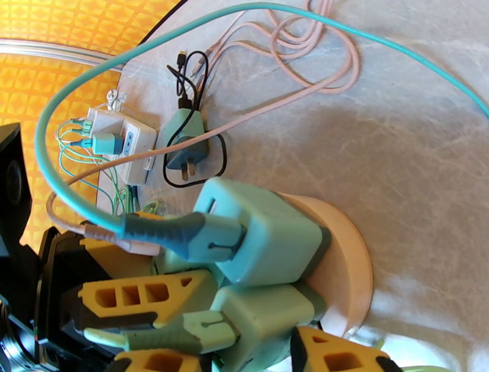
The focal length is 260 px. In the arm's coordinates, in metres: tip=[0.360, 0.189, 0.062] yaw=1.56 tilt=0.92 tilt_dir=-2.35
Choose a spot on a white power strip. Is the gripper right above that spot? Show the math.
White power strip: pixel (140, 136)
Where the gripper would land: (258, 328)
Error right in the image ≈ -0.237 m
Error up in the image ≈ 0.153 m
Image right, in the arm's axes = (cos(yaw), sin(yaw)) = (cos(1.56), sin(1.56)) = (0.011, 1.000)
Image up, in the arm's axes = (-sin(yaw), cos(yaw)) = (-1.000, 0.011)
Move = error right · image right + error up · image up = -0.237 · (0.011, 1.000) + 0.153 · (-1.000, 0.011) = (-0.156, -0.235) m
Target = tip + move = (0.360, 0.189) + (-0.156, -0.235) = (0.204, -0.046) m
Length of the move = √((-0.156)² + (-0.235)²) = 0.282 m
Lined up (within 0.02 m)? 0.282 ≥ 0.02, so no
